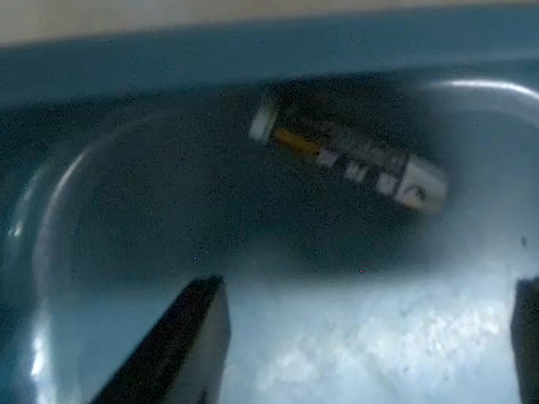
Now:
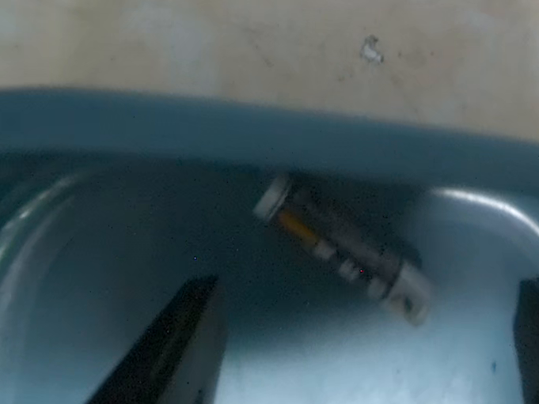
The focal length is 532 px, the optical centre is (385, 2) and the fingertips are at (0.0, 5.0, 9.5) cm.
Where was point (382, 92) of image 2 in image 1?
out of view
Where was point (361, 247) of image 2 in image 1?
[362, 148]
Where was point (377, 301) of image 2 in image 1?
[390, 196]
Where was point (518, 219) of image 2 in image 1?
[525, 95]
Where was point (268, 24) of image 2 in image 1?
out of view
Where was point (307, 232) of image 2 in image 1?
[307, 145]
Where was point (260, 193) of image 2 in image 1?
[251, 117]
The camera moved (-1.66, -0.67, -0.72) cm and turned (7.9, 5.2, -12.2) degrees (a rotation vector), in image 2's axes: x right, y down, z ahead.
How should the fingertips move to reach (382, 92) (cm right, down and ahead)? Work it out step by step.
Match in image 1: out of view, so can't triangulate
Estimated depth ≈ 12.4 cm
Right of the camera = (x - centre x) · depth / focal length = (382 - 385) · 12.4 / 532 = -0.1 cm
Down from the camera = (y - centre y) · depth / focal length = (92 - 2) · 12.4 / 532 = 2.1 cm
From the fingertips = (right, down, depth) - fingertips = (-0.1, 2.1, 12.4) - (0.0, 5.0, 9.5) = (-0.1, -2.9, 2.9) cm
Would closing now pinch that exact spot? no
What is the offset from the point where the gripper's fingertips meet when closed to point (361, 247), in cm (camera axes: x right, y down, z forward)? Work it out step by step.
Match in image 1: (362, 148)
Lens distortion: small
Without the rotation = (362, 148) rotated by (-7.9, -5.2, 12.2) degrees = (271, 218)
Parallax in x = 271 - 361 = -90 px
Pixels from centre = 271 - 385 = -114 px
Depth = (focal length · move right - pixels from centre · move ahead) / parallax = (532 · (-1.66) - (-114) · (-0.72)) / (-90) = (-883.12 - 82.08) / (-90) = -965.2 / (-90) = 10.7 cm
Right of the camera ≈ -0.5 cm
Down from the camera ≈ 4.6 cm
From the fingertips = (right, down, depth) - fingertips = (-0.5, 4.6, 10.7) - (0.0, 5.0, 9.5) = (-0.5, -0.4, 1.2) cm
Would closing now pinch that exact spot? maybe
